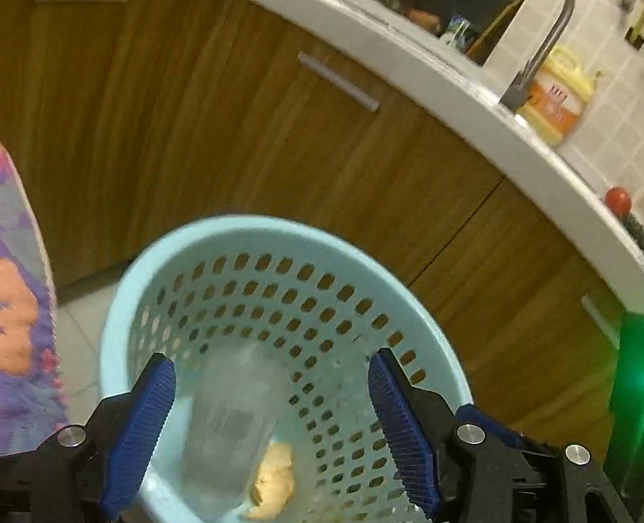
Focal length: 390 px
Does the camera see the light blue perforated trash basket @ (223, 236) at a greater distance than the pale yellow peel @ (274, 482)? Answer yes or no. No
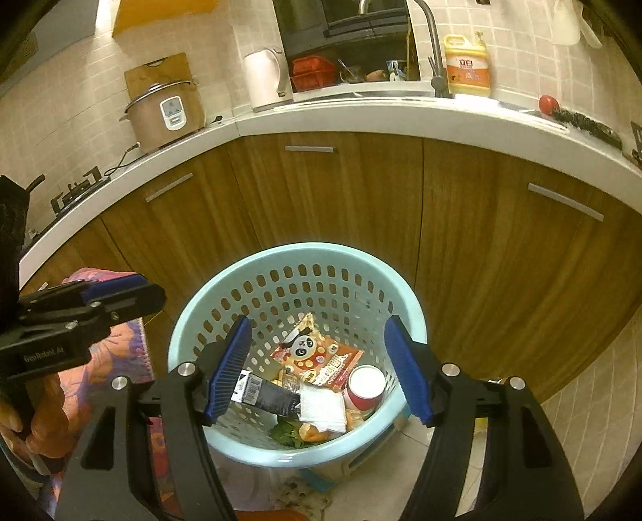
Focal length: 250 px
Does the camera see the orange panda snack bag @ (317, 357) at a greater distance than the dark packet @ (267, 395)? Answer yes or no. Yes
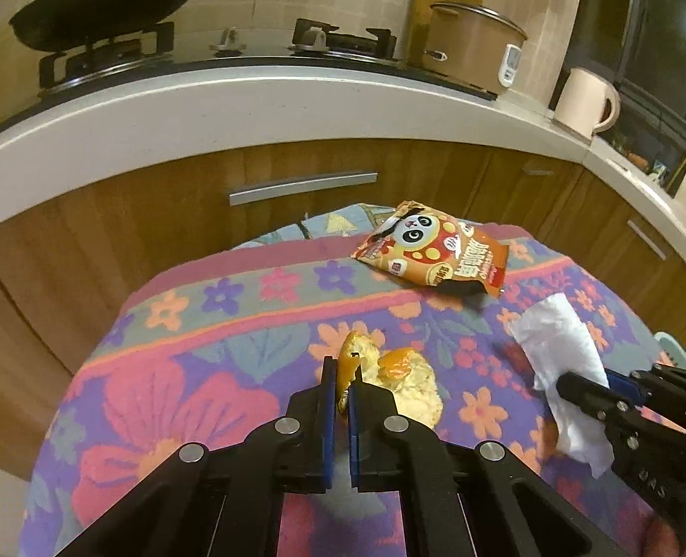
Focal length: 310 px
Does the camera see the point at (279, 211) at a greater distance than the point at (560, 151)? Answer yes or no. No
